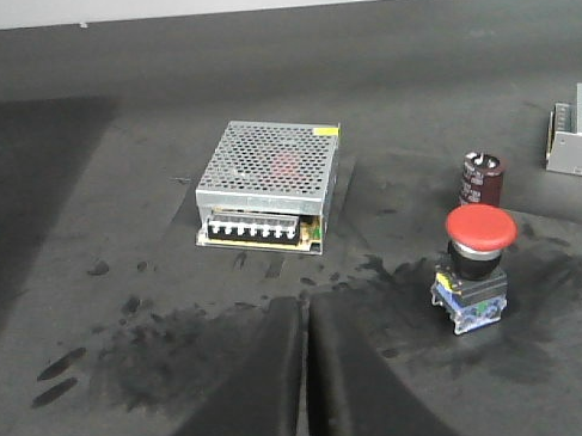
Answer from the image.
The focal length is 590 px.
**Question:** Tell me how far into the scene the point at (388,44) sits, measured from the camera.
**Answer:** approx. 73.6 cm

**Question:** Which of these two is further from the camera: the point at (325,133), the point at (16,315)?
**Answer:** the point at (325,133)

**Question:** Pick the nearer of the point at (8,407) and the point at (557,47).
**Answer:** the point at (8,407)

